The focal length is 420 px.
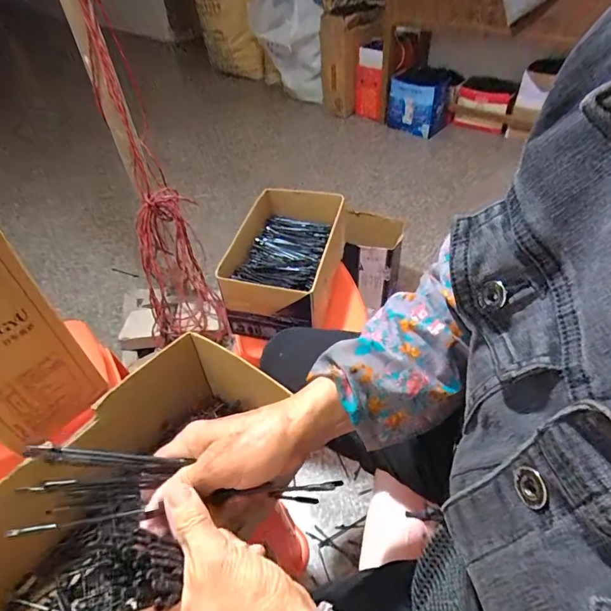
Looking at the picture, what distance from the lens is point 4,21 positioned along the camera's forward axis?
74.5 centimetres

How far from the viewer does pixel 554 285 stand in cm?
20.7

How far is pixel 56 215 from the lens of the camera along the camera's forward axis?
57.01 inches

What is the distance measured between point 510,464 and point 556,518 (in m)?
0.028

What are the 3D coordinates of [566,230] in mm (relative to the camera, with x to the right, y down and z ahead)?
(123, -35, 198)

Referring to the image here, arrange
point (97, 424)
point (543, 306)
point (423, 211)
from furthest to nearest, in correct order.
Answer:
point (423, 211), point (97, 424), point (543, 306)

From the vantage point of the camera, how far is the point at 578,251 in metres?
0.194

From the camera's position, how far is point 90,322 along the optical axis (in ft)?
3.981

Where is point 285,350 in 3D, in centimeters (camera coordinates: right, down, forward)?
(-2.5, 5.6, 52.6)

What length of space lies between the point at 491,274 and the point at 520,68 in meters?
2.012

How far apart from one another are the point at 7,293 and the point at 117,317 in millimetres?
763

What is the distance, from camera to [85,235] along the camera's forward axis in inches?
57.49

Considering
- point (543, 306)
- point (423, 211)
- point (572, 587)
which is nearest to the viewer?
point (572, 587)

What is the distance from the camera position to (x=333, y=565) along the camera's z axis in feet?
2.608

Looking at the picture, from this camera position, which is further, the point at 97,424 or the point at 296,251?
the point at 296,251

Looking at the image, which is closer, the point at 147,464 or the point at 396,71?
the point at 147,464

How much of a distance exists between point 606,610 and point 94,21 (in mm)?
849

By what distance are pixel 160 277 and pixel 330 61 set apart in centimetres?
154.7

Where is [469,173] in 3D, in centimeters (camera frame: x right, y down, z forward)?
(65.8, -52.7, 168.8)

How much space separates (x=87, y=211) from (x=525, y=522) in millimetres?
1576

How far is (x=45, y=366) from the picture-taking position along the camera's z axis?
1.944 ft

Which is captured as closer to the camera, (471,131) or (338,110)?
(471,131)

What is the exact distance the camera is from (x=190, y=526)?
0.249m
